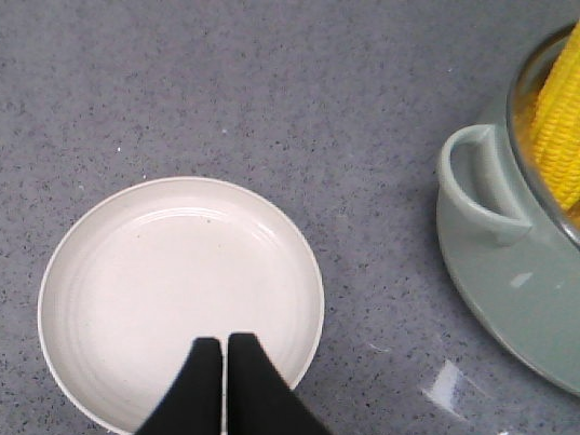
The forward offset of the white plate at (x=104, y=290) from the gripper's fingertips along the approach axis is 248 mm.
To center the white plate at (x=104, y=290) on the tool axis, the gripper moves 79 mm left and 107 mm down.
